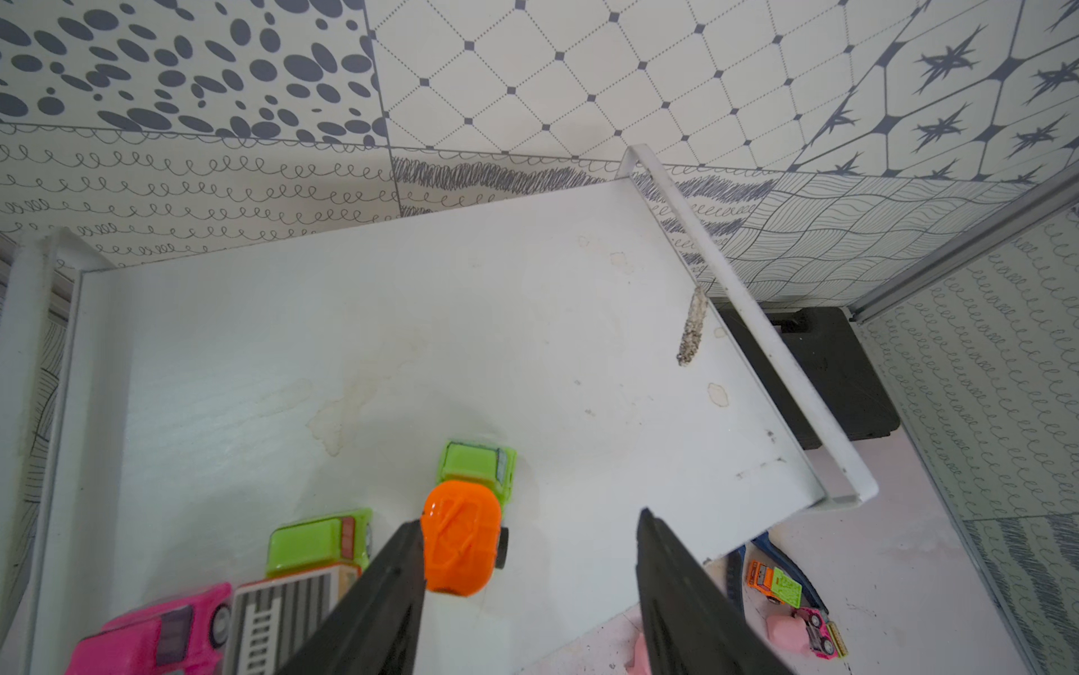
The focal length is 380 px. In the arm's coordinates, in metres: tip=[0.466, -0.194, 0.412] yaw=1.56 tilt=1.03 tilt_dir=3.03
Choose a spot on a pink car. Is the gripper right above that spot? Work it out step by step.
Pink car: pixel (170, 636)
Spot straight below the gripper: (510, 554)
Gap right in the image ≈ -0.094 m
Gap up in the image ≈ -0.020 m
Image right, in the arm's axes = (cos(yaw), sin(yaw)) = (cos(1.56), sin(1.56)) = (0.011, 1.000)
Image up, in the arm's axes = (-sin(yaw), cos(yaw)) = (-1.000, 0.011)
Move = gap right · image right + gap up · image up = -0.094 · (0.011, 1.000) + (-0.020) · (-1.000, 0.011) = (0.019, -0.094) m
Target = tip + move = (0.466, -0.194) + (0.019, -0.094) = (0.485, -0.288) m
Length of the move = √(0.019² + (-0.094)²) = 0.096 m
Lined up (within 0.02 m)? 0.096 ≥ 0.02, so no
